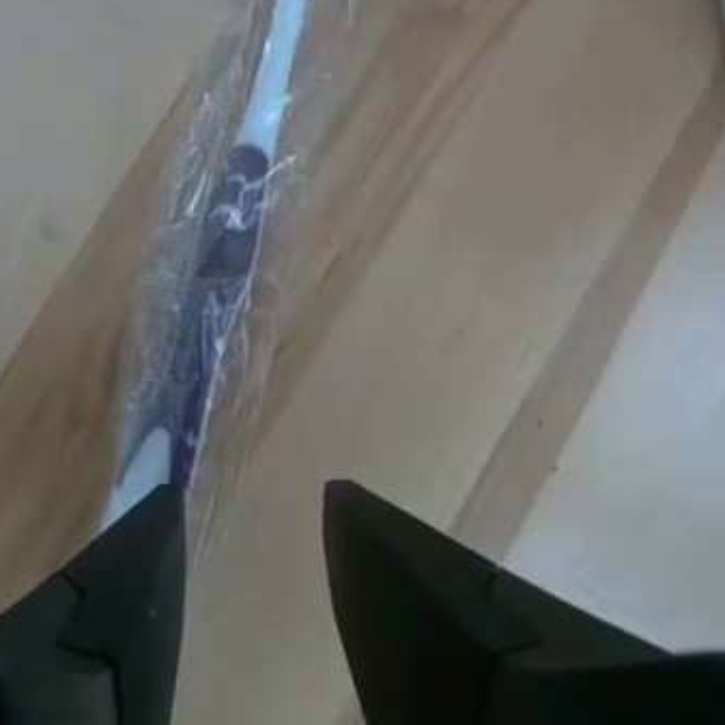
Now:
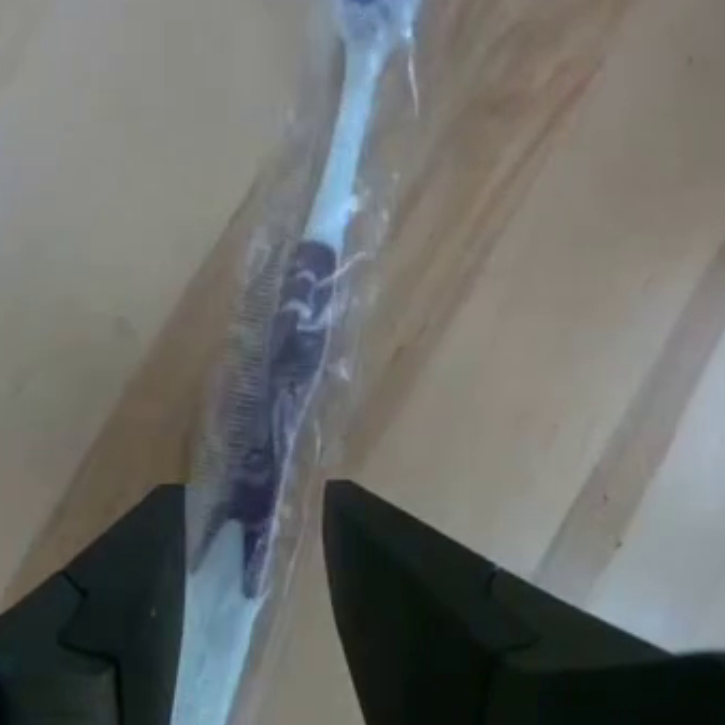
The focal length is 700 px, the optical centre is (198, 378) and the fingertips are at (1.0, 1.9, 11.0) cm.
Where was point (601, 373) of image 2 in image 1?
[537, 297]
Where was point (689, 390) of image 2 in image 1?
[623, 320]
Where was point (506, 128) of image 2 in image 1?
[449, 34]
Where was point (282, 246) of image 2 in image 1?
[214, 149]
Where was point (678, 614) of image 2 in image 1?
[600, 565]
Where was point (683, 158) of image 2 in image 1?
[621, 81]
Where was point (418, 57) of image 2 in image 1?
out of view
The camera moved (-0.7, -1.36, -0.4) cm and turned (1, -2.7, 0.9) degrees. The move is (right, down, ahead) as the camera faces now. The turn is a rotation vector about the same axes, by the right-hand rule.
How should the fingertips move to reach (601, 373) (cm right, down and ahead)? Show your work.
In image 1: (537, 297)
Lens distortion: small
Corrected for the turn = (537, 297) rotated by (-1, 2.7, -0.9) degrees = (577, 302)
Parallax in y = 302 - 373 = -71 px
Pixels from centre = 302 - 378 = -76 px
Depth = (focal length · move down - pixels from centre · move ahead) / parallax = (700 · (-1.36) - (-76) · (-0.4)) / (-71) = (-952 - 30.4) / (-71) = -982.4 / (-71) = 13.8 cm
Right of the camera = (x - centre x) · depth / focal length = (601 - 198) · 13.8 / 700 = 7.9 cm
Down from the camera = (y - centre y) · depth / focal length = (373 - 378) · 13.8 / 700 = -0.1 cm
Offset = (right, down, depth) - fingertips = (7.9, -0.1, 13.8) - (1.0, 1.9, 11.0) = (6.9, -2.0, 2.8) cm
Between the fingers? no
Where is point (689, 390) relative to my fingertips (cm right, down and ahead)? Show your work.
In image 1: (623, 320)
Lens distortion: small
Corrected for the turn = (623, 320) rotated by (-1, 2.7, -0.9) degrees = (668, 324)
Parallax in y = 324 - 390 = -66 px
Pixels from centre = 324 - 378 = -54 px
Depth = (focal length · move down - pixels from centre · move ahead) / parallax = (700 · (-1.36) - (-54) · (-0.4)) / (-66) = (-952 - 21.6) / (-66) = -973.6 / (-66) = 14.8 cm
Right of the camera = (x - centre x) · depth / focal length = (689 - 198) · 14.8 / 700 = 10.4 cm
Down from the camera = (y - centre y) · depth / focal length = (390 - 378) · 14.8 / 700 = 0.3 cm
Offset = (right, down, depth) - fingertips = (10.4, 0.3, 14.8) - (1.0, 1.9, 11.0) = (9.4, -1.6, 3.8) cm
Between the fingers? no
